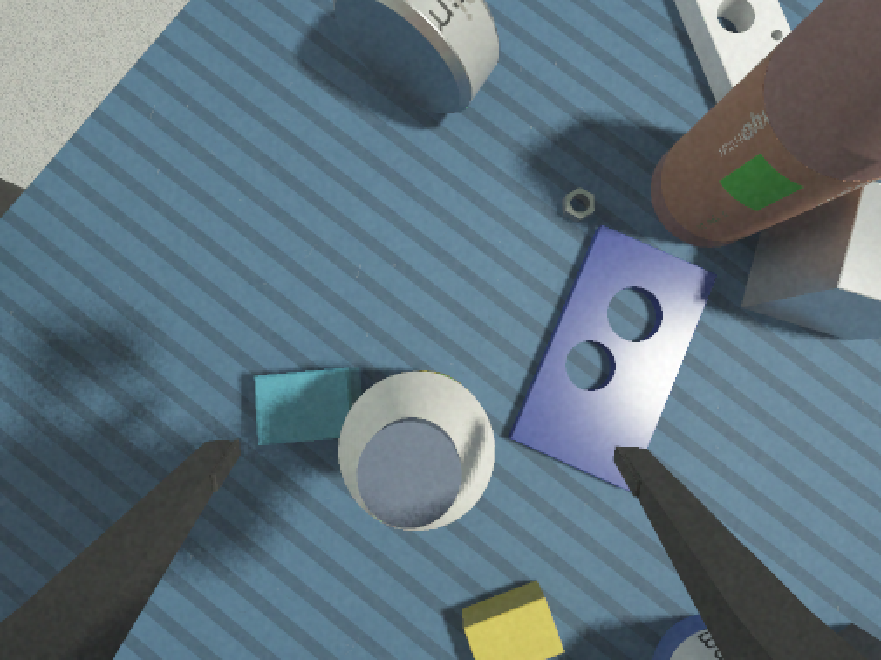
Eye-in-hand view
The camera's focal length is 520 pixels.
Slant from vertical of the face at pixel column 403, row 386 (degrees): 29
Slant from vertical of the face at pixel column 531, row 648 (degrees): 90
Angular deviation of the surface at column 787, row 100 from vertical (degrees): 0
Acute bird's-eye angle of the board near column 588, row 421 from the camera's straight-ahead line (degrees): 28
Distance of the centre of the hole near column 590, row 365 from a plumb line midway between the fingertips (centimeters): 9
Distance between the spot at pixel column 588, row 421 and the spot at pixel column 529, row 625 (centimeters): 11
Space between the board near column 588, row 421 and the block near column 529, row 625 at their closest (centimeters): 7
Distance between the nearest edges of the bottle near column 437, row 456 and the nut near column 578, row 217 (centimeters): 11
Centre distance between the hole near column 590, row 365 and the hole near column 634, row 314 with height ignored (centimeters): 4
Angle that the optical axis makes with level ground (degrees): 86
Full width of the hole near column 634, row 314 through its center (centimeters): 3
